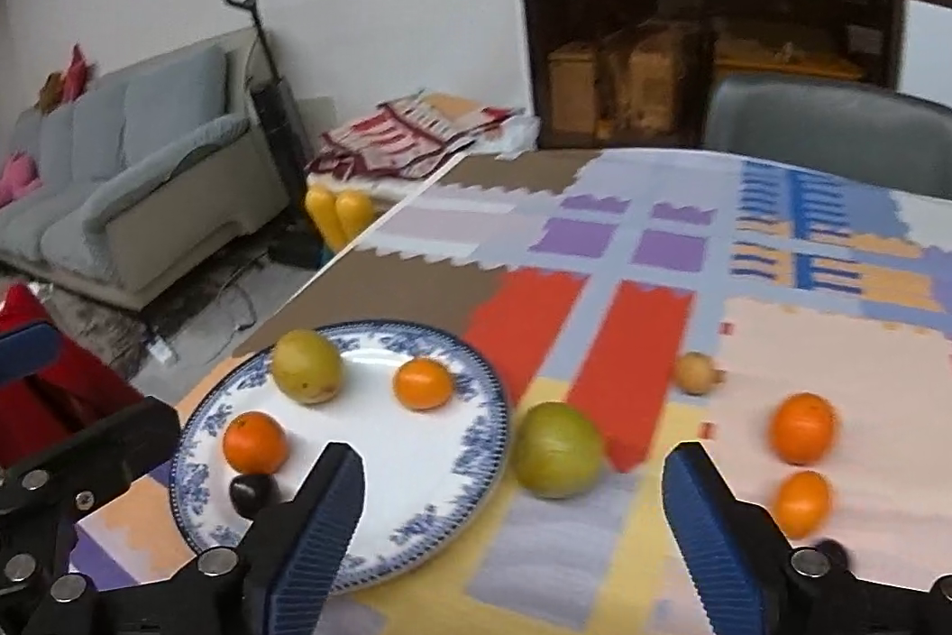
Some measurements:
the green fruit at (557, 455) width (real) (centimetres) = 4
the green fruit at (557, 455) vs the yellow-green fruit at (306, 365) farther = yellow-green fruit
the blue-and-white plate z-depth (centimetres) = 29
